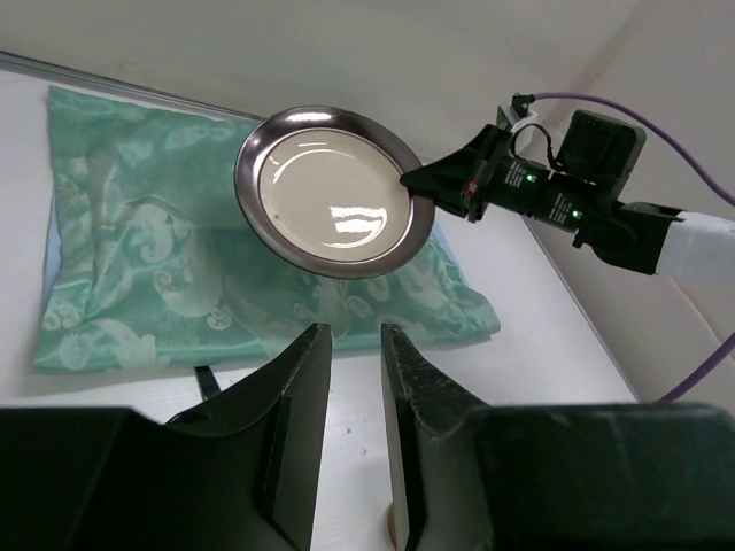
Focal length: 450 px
Need to know how much deeper the surface at (530,320) is than the surface at (206,67). (in centimeters) Answer: Approximately 11.2 centimeters.
Estimate the true distance between the surface at (345,115) and the surface at (530,320). (in centimeters) Answer: Approximately 45.6 centimeters.
I need to know if the surface at (217,406) is closer than 4.3 centimeters to the camera. Answer: No.
